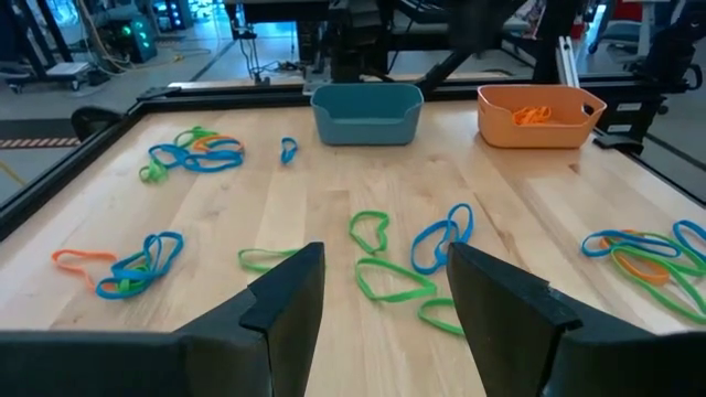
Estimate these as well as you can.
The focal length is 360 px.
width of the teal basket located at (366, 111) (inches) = 5
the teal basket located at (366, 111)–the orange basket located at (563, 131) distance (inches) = 11
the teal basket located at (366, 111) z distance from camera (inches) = 22
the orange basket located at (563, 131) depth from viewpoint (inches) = 18
